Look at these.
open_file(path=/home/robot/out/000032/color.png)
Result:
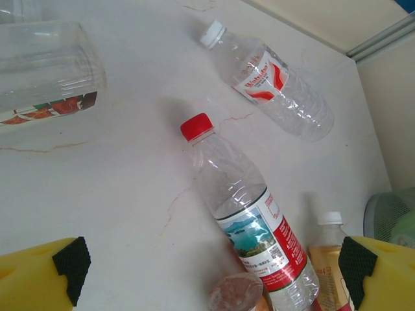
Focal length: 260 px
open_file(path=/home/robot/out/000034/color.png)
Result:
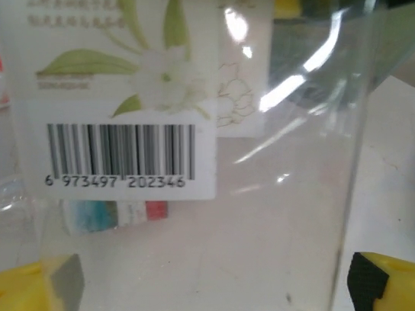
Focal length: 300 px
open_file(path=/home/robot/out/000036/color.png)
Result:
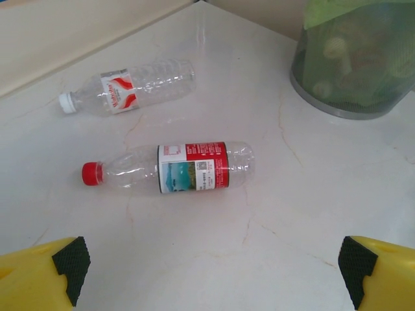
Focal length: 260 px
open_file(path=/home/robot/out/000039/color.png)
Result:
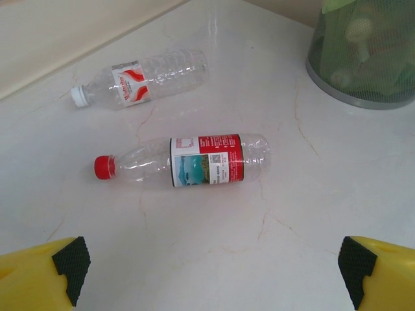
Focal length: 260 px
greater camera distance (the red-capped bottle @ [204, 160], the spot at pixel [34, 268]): The red-capped bottle @ [204, 160].
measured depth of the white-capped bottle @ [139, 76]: 40.3 cm.
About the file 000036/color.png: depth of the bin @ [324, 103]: 46.2 cm.
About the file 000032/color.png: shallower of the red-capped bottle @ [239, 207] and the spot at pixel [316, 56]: The red-capped bottle @ [239, 207].
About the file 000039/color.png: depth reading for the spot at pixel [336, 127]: 41.5 cm.
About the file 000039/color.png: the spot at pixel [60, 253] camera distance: 8.0 cm.
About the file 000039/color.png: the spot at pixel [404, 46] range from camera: 34.8 cm.
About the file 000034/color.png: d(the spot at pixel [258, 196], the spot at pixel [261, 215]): 2.3 cm.
